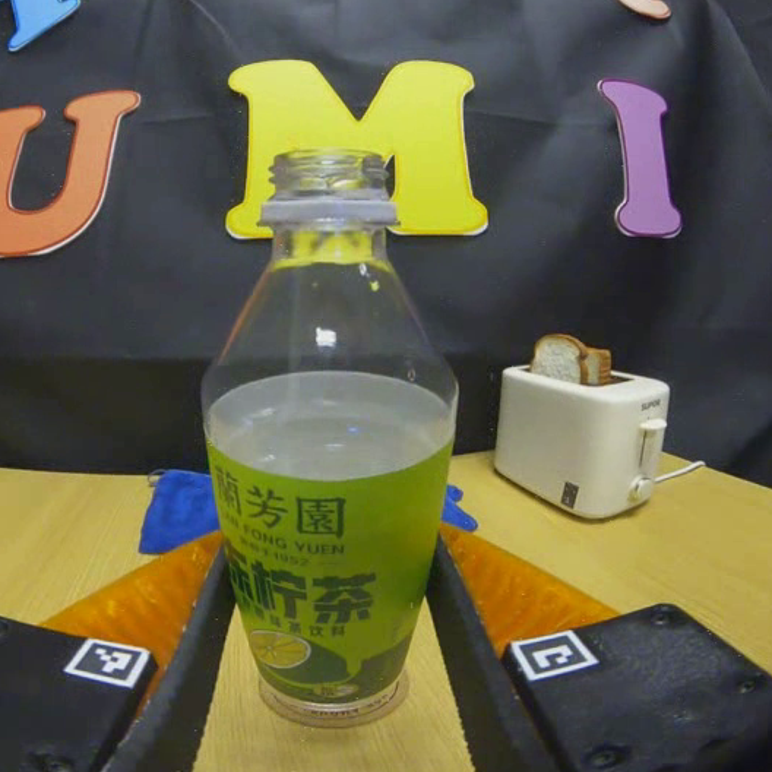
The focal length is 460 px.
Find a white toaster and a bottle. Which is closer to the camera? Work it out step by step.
White toaster: pixel (579, 430), depth ~ 40.4 cm
Bottle: pixel (326, 391), depth ~ 8.8 cm
Compare the depths: 8.8 < 40.4
Answer: bottle
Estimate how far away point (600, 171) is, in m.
0.560
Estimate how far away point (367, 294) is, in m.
0.095
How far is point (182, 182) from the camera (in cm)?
53.0
